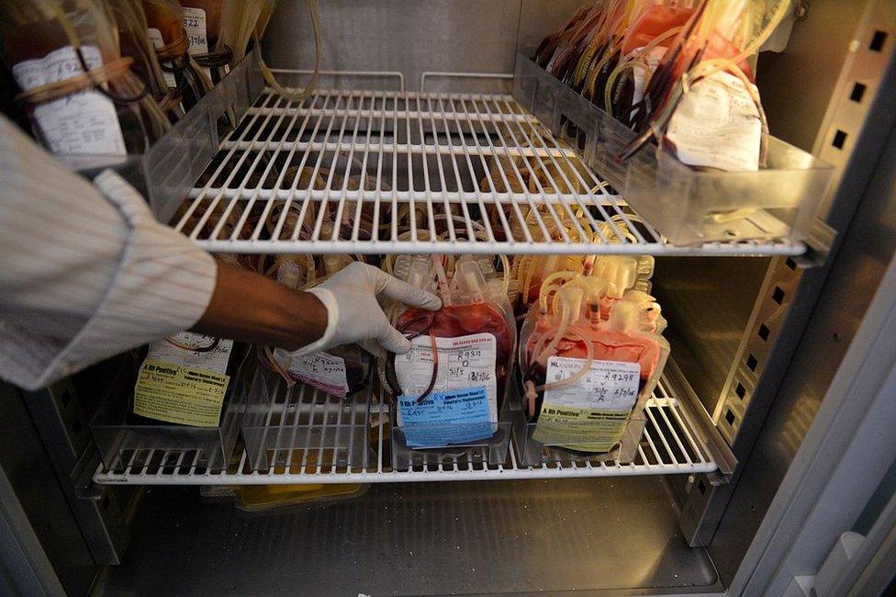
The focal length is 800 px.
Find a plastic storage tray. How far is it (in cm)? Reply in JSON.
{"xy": [676, 181], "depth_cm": 64.1}
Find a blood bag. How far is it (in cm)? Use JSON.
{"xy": [453, 357], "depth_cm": 77.0}
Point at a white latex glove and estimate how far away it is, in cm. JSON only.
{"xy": [365, 309], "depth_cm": 71.2}
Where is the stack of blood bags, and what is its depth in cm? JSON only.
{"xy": [591, 353], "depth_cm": 75.9}
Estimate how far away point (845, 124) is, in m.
0.65
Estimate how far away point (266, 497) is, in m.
0.93
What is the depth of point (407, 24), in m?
0.94
